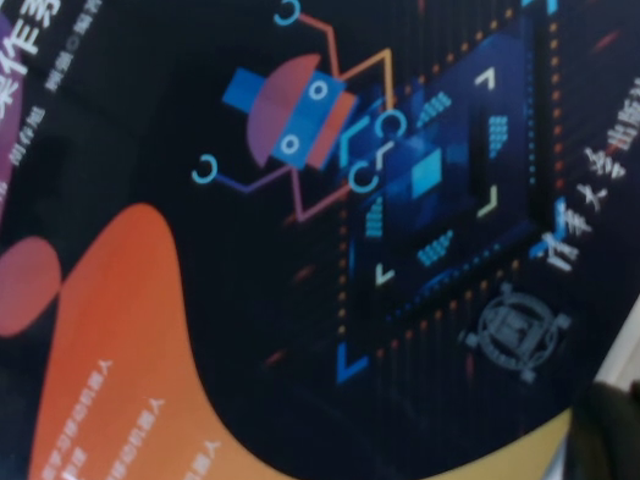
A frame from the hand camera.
Q1. The spot at pixel (561, 437) nearer to the lens than the spot at pixel (583, 423)?
A1. no

Q2. For this image, is the spot at pixel (632, 472) less than 40 millimetres away from the camera?
A2. no

Q3. The spot at pixel (607, 426): less than 44 millimetres from camera?
A3. no

Q4. Give the depth of the spot at pixel (630, 461) relative to the camera. I need it in millimeters.
A4. Close to 90 millimetres.

